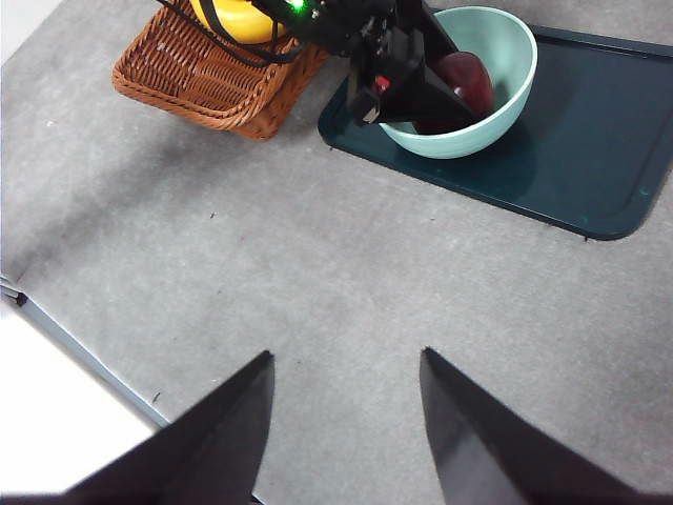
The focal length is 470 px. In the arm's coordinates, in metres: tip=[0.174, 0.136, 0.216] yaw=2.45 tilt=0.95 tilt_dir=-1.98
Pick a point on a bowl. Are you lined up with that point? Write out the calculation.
Bowl: pixel (505, 43)
Where the gripper would land if lowered vertically: (460, 457)
Error right in the image: about 0.070 m
Error up in the image: about 0.267 m
Image right, in the arm's axes = (cos(yaw), sin(yaw)) = (cos(2.45), sin(2.45)) = (-0.770, 0.638)
Image up, in the arm's axes = (-sin(yaw), cos(yaw)) = (-0.638, -0.770)
Move = error right * image right + error up * image up = 0.070 * (-0.770, 0.638) + 0.267 * (-0.638, -0.770) = (-0.224, -0.161) m
Target = tip + move = (0.174, 0.136) + (-0.224, -0.161) = (-0.050, -0.025) m
Length of the move = sqrt((-0.224)^2 + (-0.161)^2) = 0.276 m
Lined up (within 0.02 m)? 0.276 >= 0.02, so no
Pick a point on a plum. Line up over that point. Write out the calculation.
Plum: pixel (468, 79)
Where the gripper would land if lowered vertically: (460, 457)
Error right in the image: about 0.041 m
Error up in the image: about 0.225 m
Image right, in the arm's axes = (cos(yaw), sin(yaw)) = (cos(2.45), sin(2.45)) = (-0.770, 0.638)
Image up, in the arm's axes = (-sin(yaw), cos(yaw)) = (-0.638, -0.770)
Move = error right * image right + error up * image up = 0.041 * (-0.770, 0.638) + 0.225 * (-0.638, -0.770) = (-0.175, -0.147) m
Target = tip + move = (0.174, 0.136) + (-0.175, -0.147) = (-0.001, -0.011) m
Length of the move = sqrt((-0.175)^2 + (-0.147)^2) = 0.229 m
Lined up already (within 0.02 m)? 0.229 >= 0.02, so no
